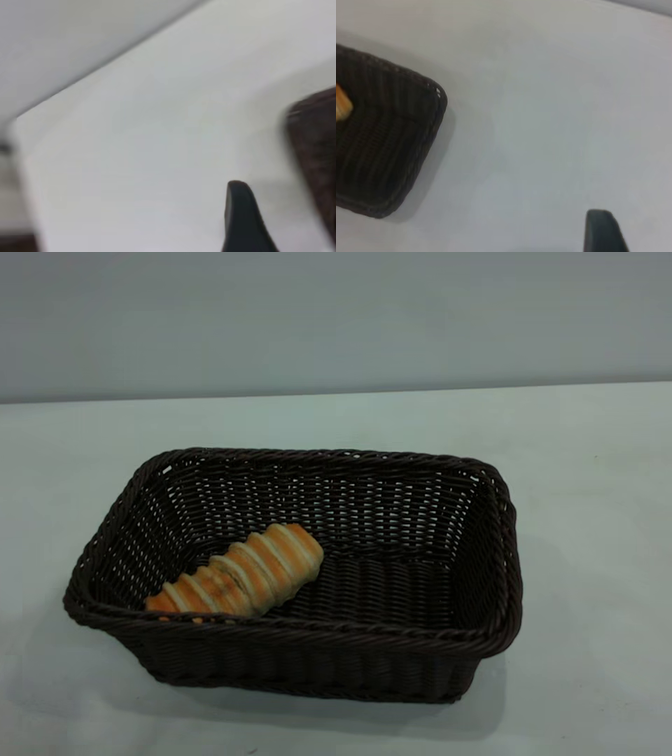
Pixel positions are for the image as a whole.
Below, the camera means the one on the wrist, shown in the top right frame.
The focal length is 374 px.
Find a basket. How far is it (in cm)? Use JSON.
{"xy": [383, 147], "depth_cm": 56.2}
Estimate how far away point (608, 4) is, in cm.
66.7
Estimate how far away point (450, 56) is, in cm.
62.2
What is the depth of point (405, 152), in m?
0.562
